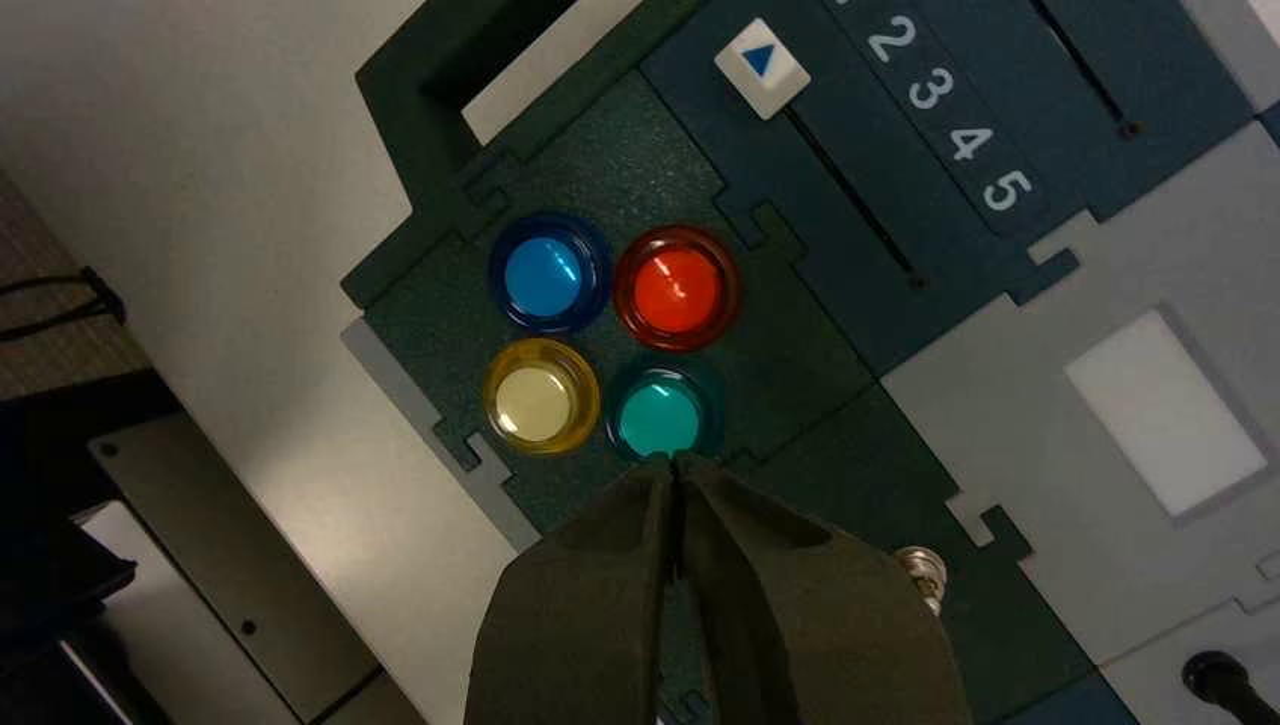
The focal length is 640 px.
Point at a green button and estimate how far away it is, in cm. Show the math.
Pixel: (660, 422)
Endpoints: (619, 420), (698, 415)
Size in the image = √((698 − 619)² + (420 − 415)²) = 79 px
Actual size ≈ 2.0 cm
Distance from the camera = focal length × actual size ÷ size in the image = 640 × 2.0 ÷ 79 = 16.2 cm
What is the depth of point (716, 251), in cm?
15.9
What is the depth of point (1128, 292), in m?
0.153
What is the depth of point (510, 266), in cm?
16.2
